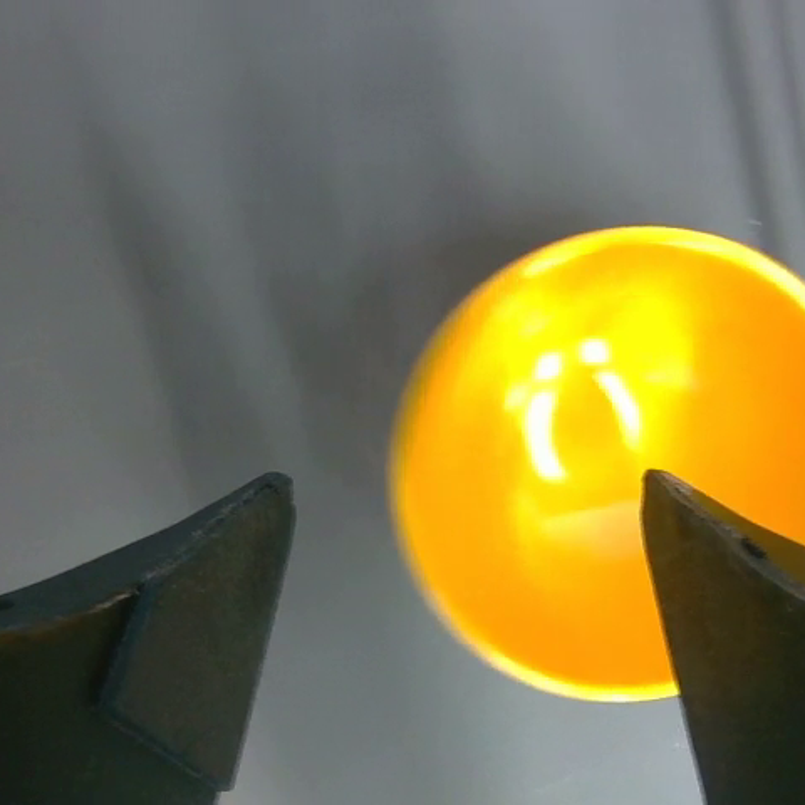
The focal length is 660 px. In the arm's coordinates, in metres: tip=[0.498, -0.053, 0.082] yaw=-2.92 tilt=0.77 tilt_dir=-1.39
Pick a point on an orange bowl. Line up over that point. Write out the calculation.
Orange bowl: at (631, 351)
Spot straight below the gripper: (462, 474)
Error right in the picture ~ 0.047 m
Error up in the picture ~ 0.030 m
Picture right, in the arm's axes = (cos(yaw), sin(yaw)) = (cos(-2.92), sin(-2.92)) = (-0.976, -0.220)
Picture up, in the arm's axes = (-sin(yaw), cos(yaw)) = (0.220, -0.976)
Move = error right * picture right + error up * picture up = 0.047 * (-0.976, -0.220) + 0.030 * (0.220, -0.976) = (-0.039, -0.040) m
New position = tip + move = (0.498, -0.053) + (-0.039, -0.040) = (0.459, -0.093) m
Distance to move = sqrt((-0.039)**2 + (-0.040)**2) = 0.056 m
Lined up before the move (within 0.02 m)? 0.056 >= 0.02, so no
